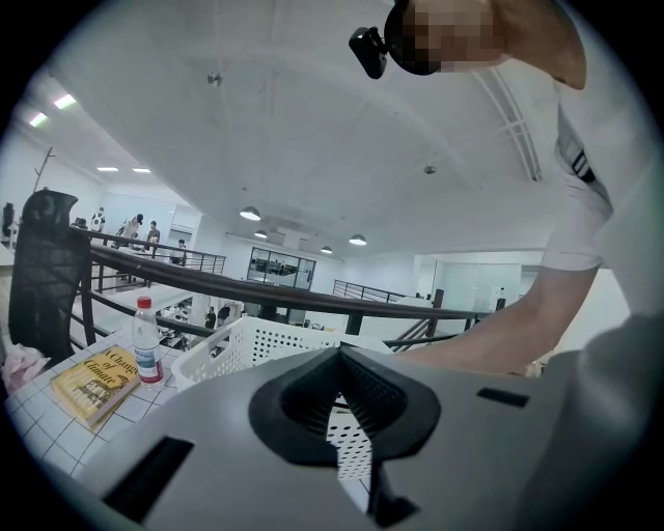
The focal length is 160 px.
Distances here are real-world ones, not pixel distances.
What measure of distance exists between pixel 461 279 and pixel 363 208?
369.4 cm

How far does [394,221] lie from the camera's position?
4541 mm

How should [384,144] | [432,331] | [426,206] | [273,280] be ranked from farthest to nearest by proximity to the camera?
[273,280]
[426,206]
[432,331]
[384,144]

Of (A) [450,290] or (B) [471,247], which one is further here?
(A) [450,290]

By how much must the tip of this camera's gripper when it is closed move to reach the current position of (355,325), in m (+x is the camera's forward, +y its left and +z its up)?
(0.621, -0.099, -0.230)

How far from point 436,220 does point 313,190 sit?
3.276 metres

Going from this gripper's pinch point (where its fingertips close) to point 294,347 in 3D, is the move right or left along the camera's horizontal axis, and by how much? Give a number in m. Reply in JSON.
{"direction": "left", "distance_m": 0.104}

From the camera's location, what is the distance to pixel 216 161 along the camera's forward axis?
275.4 cm

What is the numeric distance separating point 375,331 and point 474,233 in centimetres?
295.0

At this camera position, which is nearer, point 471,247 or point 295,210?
point 471,247

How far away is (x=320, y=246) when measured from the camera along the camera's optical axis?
735.5 centimetres

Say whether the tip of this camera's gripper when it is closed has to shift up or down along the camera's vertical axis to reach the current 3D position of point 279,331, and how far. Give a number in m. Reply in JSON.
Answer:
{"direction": "down", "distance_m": 0.101}

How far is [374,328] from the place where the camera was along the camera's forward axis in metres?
2.615

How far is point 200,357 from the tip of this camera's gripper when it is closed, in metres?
0.215

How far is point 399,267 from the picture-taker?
484.9 centimetres

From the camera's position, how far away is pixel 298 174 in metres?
3.428

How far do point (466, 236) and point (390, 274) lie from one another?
270.0cm

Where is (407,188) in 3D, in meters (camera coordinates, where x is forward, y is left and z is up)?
(3.130, -1.677, 1.803)

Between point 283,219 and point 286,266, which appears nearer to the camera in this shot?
point 283,219

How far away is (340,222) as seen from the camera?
5474 mm

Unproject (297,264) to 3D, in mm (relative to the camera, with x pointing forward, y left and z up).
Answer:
(7496, 1763, 115)

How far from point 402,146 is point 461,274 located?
13.288 feet

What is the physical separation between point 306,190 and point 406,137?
2822 millimetres

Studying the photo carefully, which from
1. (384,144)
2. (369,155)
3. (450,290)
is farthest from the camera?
(450,290)

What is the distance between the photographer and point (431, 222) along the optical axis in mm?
3510

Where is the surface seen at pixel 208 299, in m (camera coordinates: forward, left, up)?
(5.862, 5.649, -1.440)

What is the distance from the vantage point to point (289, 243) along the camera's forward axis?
6.174 meters
